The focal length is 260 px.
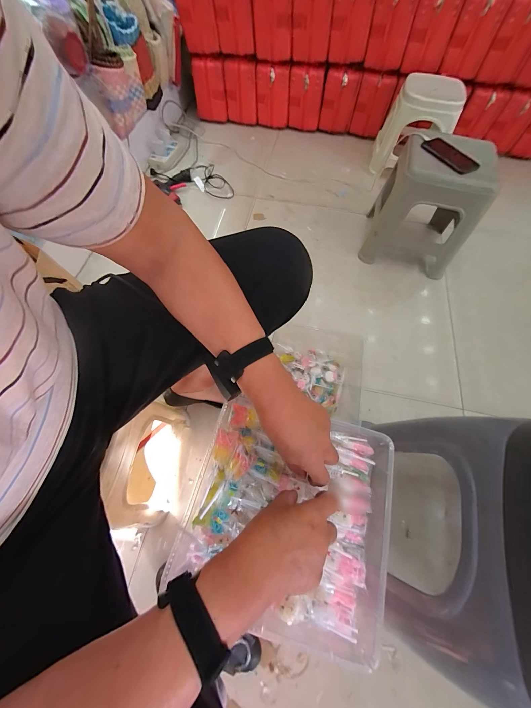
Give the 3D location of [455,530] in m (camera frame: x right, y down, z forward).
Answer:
(0.467, 0.433, 0.628)

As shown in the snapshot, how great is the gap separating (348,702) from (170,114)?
83.98 inches

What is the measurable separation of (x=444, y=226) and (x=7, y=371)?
134.4 centimetres

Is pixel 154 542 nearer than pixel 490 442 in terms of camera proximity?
No

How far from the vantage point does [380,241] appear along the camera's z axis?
99.6cm

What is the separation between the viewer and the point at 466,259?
2.867ft

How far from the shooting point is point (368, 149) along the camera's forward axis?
1288 mm

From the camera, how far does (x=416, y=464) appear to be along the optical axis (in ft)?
2.163

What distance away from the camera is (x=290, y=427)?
0.296 meters

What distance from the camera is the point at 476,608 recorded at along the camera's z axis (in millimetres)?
282

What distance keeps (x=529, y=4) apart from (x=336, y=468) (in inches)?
63.43

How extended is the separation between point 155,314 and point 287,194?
3.476ft

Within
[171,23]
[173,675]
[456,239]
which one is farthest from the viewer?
[171,23]

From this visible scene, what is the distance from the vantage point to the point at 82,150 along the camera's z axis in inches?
6.42

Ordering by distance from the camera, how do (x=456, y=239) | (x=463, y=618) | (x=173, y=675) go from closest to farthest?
(x=173, y=675) < (x=463, y=618) < (x=456, y=239)

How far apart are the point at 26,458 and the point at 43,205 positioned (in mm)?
223

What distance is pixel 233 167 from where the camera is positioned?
1.233m

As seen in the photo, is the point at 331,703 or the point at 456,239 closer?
the point at 331,703

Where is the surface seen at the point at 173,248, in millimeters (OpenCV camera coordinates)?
(-96, -109, 266)

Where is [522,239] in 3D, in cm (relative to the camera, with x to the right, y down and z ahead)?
(93.1, -41.4, 92.7)

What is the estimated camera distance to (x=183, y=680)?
0.178 metres

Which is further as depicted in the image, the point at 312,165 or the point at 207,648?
the point at 312,165

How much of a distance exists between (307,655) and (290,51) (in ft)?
6.539
